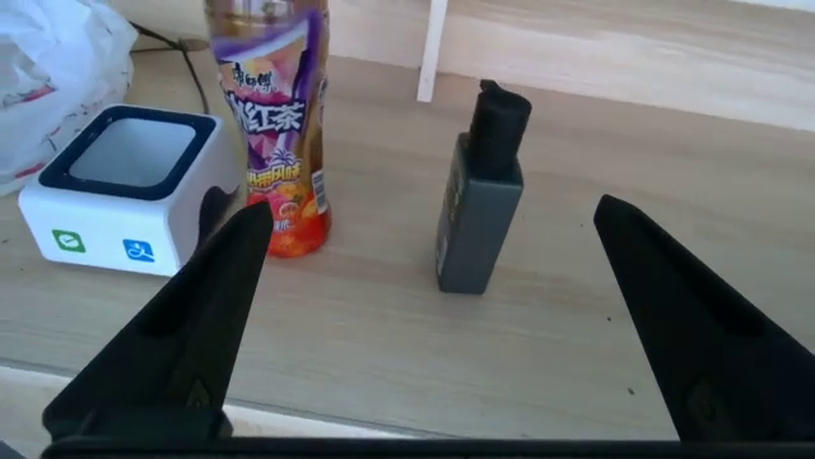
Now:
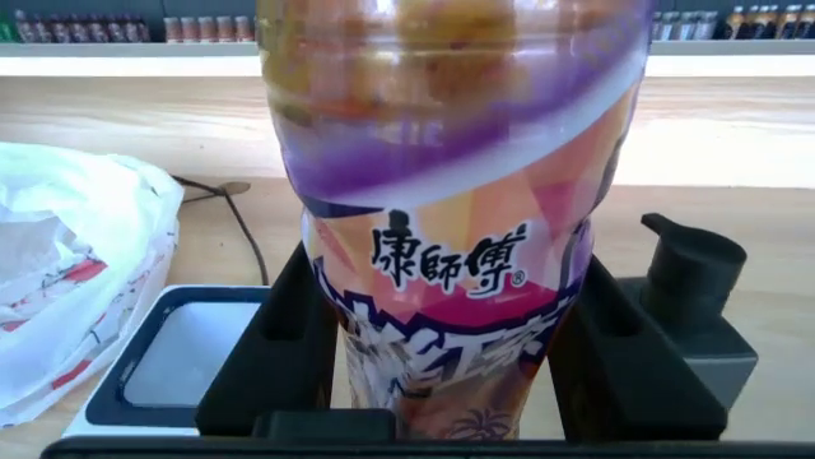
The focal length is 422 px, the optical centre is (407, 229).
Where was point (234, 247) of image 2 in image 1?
[186, 96]
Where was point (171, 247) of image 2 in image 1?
[124, 85]
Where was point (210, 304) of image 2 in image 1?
[145, 120]
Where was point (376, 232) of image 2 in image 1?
moved
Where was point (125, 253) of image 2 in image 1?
[77, 81]
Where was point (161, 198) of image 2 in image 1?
[112, 35]
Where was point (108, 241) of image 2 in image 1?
[63, 70]
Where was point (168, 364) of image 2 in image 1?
[106, 157]
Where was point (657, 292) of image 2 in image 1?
[472, 138]
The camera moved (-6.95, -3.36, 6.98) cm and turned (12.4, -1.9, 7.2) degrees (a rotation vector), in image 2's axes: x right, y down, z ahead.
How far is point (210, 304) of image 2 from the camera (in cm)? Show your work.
In image 1: (145, 120)
Lens distortion: small
Corrected for the turn = (145, 120) rotated by (-12.4, 1.9, -7.2) degrees = (164, 246)
Disparity in y = 246 - 304 = -58 px
Pixels from centre = 246 - 229 = 17 px
Depth = (focal length · move down - pixels from centre · move ahead) / disparity = (422 · (-3.36) - 17 · 6.98) / (-58) = (-1417.92 - 118.66) / (-58) = -1536.58 / (-58) = 26.5 cm
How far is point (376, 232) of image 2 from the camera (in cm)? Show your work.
In image 1: it moved, so can't triangulate
Depth ≈ 6.8 cm
